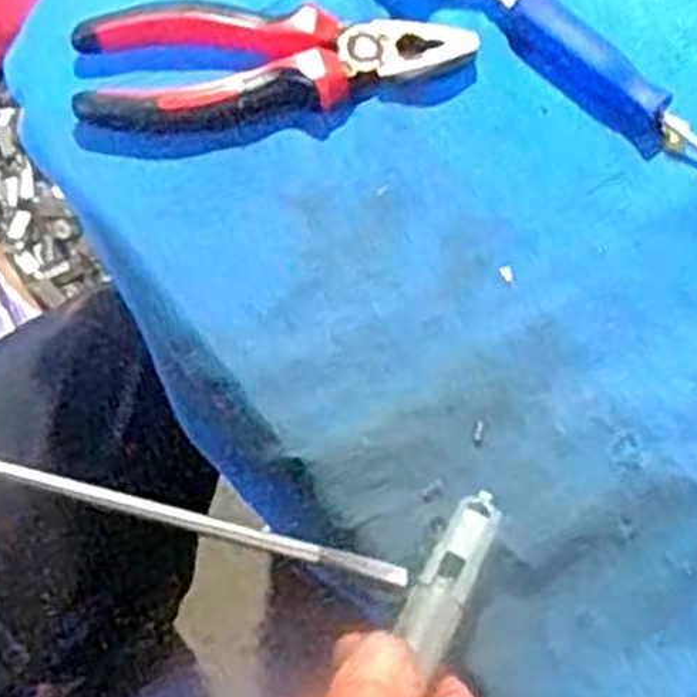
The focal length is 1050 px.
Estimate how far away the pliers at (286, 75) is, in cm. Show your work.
Opposite edges: (73, 47), (479, 47)
Physical span across the view ≈ 16.6 cm
Apparent span = 479 − 73 = 406 px
Depth = focal length × physical span ÷ apparent span = 1050 × 16.6 ÷ 406 = 42.9 cm
